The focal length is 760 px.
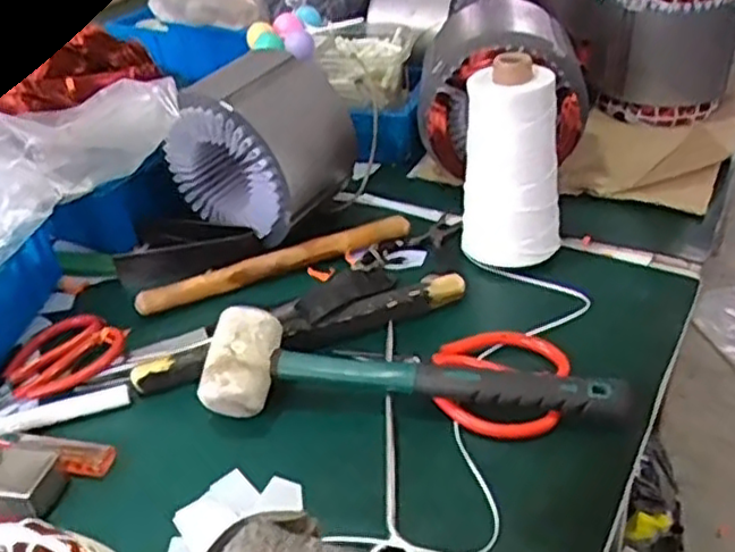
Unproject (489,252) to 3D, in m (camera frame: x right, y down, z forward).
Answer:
(0.104, -0.020, 0.644)

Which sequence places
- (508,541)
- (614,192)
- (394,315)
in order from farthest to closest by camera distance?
(614,192), (394,315), (508,541)

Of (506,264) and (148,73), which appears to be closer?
(506,264)

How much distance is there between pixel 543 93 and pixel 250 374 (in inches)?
11.72

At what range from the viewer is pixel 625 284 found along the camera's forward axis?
602mm

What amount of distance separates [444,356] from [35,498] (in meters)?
0.28

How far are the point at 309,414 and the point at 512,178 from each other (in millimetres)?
252

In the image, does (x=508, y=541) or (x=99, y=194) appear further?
(x=99, y=194)

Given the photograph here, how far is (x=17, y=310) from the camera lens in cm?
62.3

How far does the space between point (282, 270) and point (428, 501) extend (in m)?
0.26

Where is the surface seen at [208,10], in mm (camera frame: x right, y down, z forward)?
(-189, -314, 894)

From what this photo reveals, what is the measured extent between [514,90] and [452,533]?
32.2 centimetres

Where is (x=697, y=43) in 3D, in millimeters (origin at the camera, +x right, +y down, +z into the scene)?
(310, -218, 711)

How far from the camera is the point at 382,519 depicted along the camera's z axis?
453 millimetres

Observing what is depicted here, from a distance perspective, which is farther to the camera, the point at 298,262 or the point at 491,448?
the point at 298,262

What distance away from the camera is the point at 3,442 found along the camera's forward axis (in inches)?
20.46

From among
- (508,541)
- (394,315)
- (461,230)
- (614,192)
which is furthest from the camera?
(614,192)

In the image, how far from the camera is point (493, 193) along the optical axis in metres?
0.62

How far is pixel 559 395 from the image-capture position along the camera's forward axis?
19.44 inches

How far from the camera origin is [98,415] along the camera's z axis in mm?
547

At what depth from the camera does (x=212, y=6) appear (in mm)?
932

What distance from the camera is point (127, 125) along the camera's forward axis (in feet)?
2.04

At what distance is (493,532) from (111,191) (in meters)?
0.44
